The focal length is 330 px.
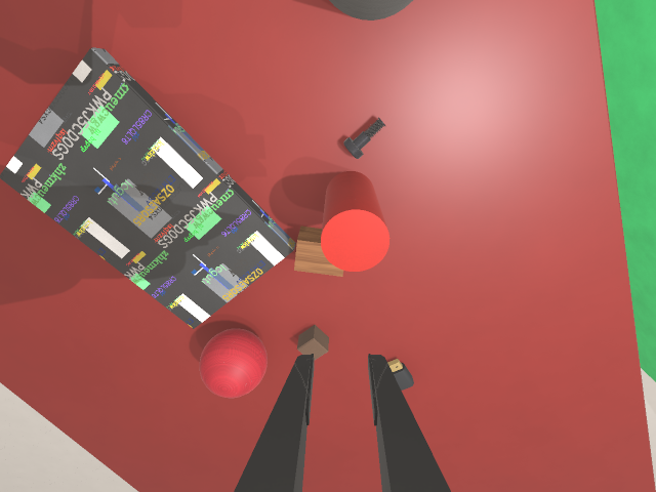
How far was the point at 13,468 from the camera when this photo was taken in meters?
1.605

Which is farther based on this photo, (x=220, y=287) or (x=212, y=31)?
(x=220, y=287)

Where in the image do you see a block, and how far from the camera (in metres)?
[313,253], 0.243 metres

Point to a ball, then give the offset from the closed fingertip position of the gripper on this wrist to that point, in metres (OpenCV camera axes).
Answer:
(233, 363), offset (-0.079, 0.056, 0.157)

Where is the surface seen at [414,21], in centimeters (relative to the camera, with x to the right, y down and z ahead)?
(5.2, -13.5, 20.0)

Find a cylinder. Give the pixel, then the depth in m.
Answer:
[353, 223], 0.173 m

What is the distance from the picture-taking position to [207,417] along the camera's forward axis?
1.202 ft

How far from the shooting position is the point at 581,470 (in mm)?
390

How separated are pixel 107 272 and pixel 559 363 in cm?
42.0

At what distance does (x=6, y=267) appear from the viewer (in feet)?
0.940

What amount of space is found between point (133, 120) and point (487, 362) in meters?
0.354

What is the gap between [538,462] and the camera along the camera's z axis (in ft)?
1.264

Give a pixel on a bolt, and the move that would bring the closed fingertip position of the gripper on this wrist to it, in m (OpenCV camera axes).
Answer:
[363, 138], offset (0.019, -0.107, 0.114)

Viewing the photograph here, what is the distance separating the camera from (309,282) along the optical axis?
0.285 m

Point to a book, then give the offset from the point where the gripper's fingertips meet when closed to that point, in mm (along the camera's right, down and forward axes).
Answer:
[144,193], offset (-136, -74, 134)

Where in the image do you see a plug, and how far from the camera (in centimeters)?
[401,374], 31.4 centimeters

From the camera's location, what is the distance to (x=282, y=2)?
0.198 meters

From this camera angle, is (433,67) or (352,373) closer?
(433,67)

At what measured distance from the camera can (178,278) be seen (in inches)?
10.68

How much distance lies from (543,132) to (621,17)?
60.3cm

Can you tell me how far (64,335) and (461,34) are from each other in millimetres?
413

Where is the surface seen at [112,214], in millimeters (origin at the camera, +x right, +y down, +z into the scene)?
(-160, -23, 248)
